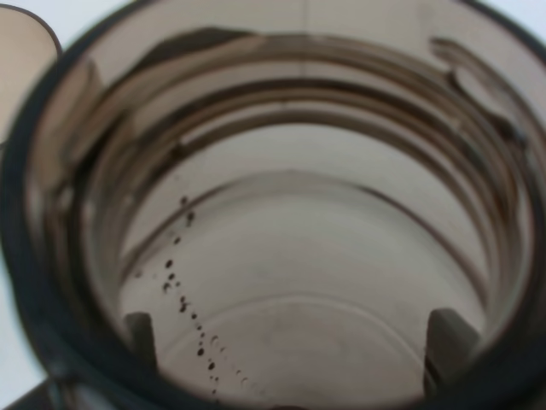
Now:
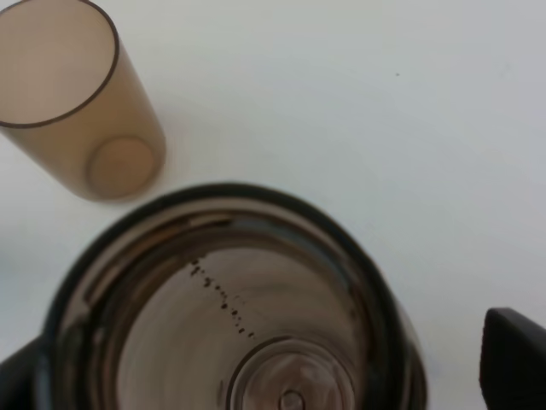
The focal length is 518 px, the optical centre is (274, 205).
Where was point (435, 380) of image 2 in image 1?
out of view
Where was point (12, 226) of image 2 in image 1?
out of view
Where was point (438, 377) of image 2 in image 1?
out of view
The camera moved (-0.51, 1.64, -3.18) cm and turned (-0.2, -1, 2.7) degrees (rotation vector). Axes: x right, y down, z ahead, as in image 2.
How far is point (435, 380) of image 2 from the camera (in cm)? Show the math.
Same point in image 1: out of view, so can't triangulate
Estimated depth ≈ 27.8 cm
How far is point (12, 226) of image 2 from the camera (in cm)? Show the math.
Same point in image 1: out of view, so can't triangulate
Estimated depth ≈ 30.9 cm
